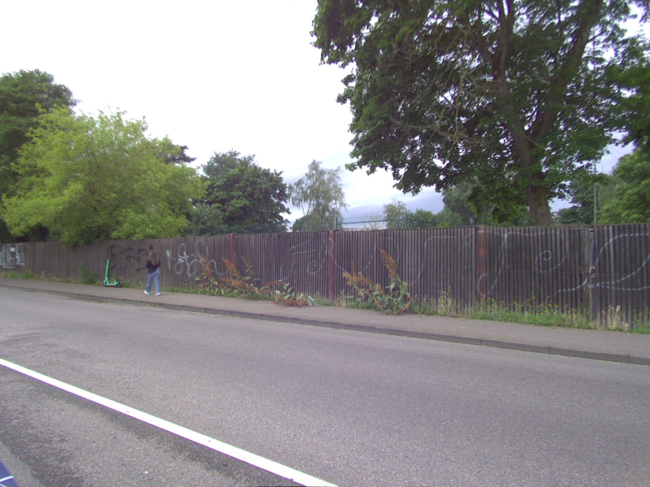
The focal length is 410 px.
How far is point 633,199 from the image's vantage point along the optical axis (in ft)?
123

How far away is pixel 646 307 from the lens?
8.04 meters

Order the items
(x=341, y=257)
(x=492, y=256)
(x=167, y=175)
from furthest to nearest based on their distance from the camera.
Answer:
(x=167, y=175), (x=341, y=257), (x=492, y=256)

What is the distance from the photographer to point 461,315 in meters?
9.50

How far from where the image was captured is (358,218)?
1636 cm

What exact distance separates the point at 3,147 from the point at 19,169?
3664 mm

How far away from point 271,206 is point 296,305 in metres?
55.5

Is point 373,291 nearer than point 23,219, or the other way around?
point 373,291

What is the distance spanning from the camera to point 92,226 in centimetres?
1640

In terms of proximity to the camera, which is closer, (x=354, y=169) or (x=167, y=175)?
(x=354, y=169)

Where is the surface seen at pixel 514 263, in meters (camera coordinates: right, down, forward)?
(4.09, 0.44, 9.18)

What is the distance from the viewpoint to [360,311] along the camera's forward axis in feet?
33.7

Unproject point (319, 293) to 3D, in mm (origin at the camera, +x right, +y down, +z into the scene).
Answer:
(-186, 1407, 11717)

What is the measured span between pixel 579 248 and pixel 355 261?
16.6 feet

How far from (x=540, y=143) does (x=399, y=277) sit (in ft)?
30.2

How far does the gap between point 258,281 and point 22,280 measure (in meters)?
16.5

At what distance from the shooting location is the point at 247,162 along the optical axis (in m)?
70.1

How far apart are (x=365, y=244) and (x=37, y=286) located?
16049mm

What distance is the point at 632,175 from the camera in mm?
38288

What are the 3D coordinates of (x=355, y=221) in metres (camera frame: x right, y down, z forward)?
(1.22, -0.86, 16.44)

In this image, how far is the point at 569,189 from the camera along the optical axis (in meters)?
18.2

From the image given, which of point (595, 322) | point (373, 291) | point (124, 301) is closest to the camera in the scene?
point (595, 322)
